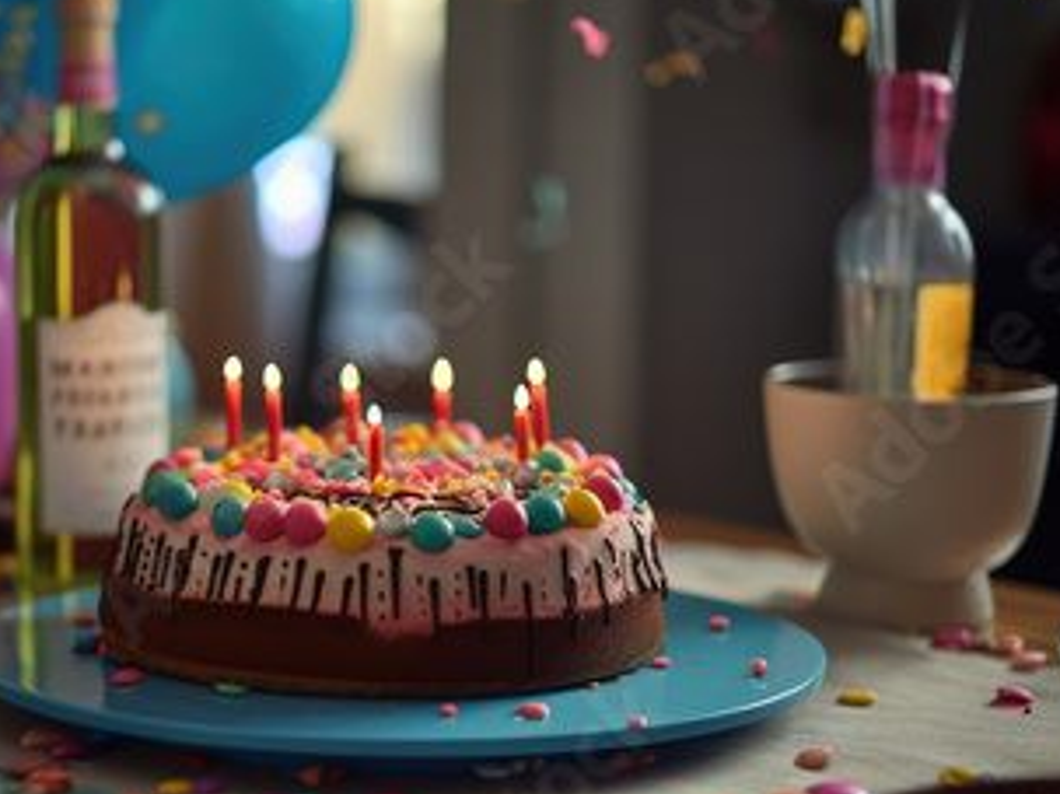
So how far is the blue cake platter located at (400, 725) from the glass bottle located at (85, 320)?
0.36 m

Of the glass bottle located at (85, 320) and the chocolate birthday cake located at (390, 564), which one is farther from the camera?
The glass bottle

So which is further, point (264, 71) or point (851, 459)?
Point (264, 71)

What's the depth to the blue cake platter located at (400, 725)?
1.25 m

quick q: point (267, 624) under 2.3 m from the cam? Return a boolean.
True

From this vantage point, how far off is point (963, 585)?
1.49 m

